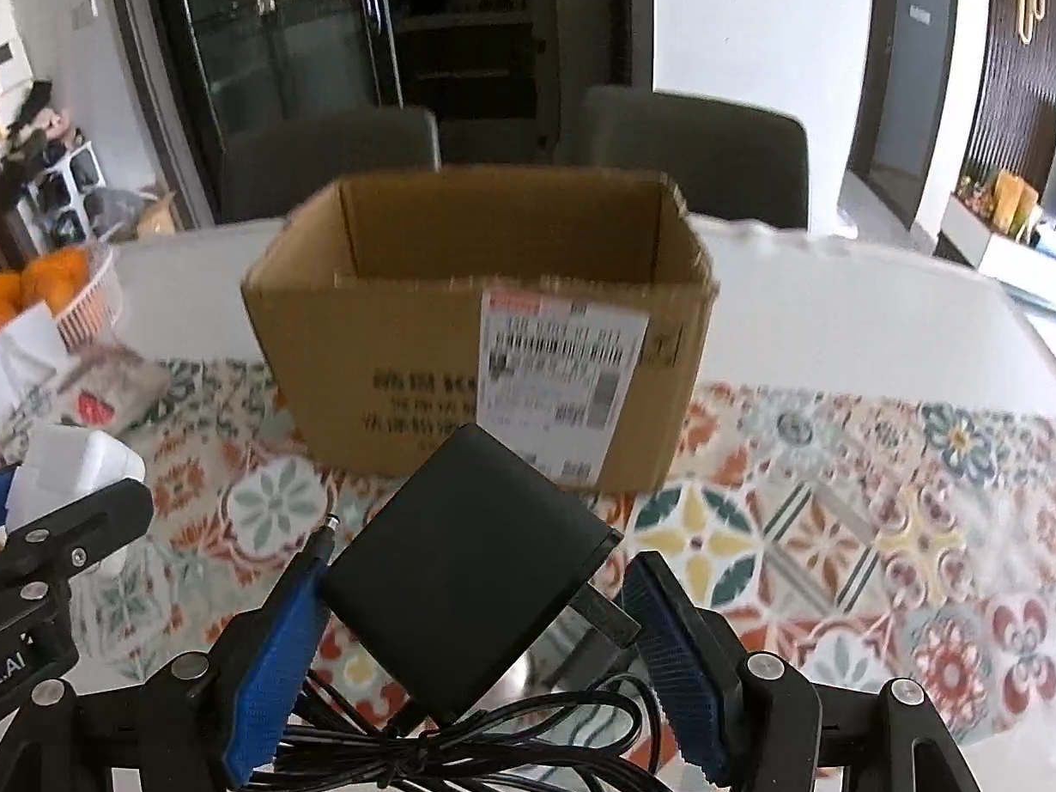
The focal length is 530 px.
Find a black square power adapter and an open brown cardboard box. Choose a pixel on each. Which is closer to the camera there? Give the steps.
Black square power adapter: at (469, 571), depth ≈ 9.8 cm
Open brown cardboard box: at (486, 356), depth ≈ 25.4 cm
Compare the depths: 9.8 < 25.4
Answer: black square power adapter
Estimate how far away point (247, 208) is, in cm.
72.0
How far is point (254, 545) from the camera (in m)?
0.325
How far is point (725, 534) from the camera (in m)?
0.300
